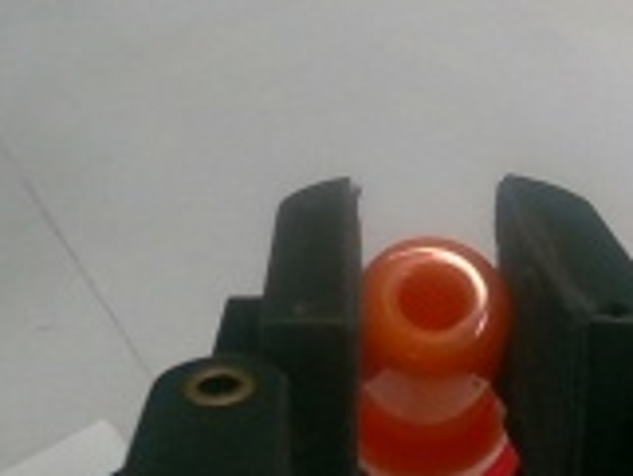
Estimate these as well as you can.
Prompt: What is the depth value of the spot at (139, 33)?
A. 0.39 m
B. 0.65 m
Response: A

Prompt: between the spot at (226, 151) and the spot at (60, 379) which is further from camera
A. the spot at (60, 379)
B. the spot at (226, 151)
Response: B

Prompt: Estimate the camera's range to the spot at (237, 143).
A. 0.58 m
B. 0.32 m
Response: B

